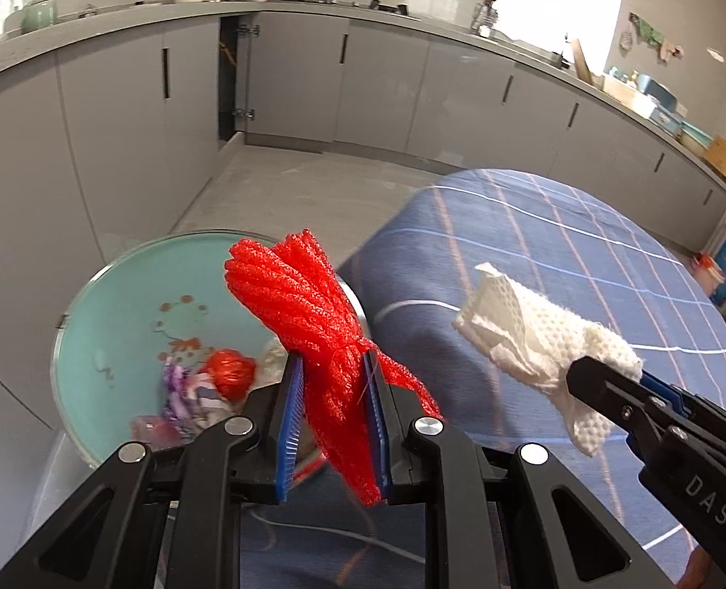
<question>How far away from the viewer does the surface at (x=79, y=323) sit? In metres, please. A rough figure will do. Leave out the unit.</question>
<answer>0.20</answer>
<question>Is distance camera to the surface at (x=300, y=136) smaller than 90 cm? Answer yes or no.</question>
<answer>no</answer>
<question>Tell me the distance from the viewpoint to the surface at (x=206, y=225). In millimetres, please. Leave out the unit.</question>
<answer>1168</answer>
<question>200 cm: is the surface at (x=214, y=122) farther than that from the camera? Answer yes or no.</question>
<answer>no</answer>
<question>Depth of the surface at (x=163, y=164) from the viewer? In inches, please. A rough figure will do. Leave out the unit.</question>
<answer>33</answer>
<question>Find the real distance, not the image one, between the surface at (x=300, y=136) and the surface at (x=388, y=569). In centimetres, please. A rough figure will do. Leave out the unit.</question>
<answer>179</answer>
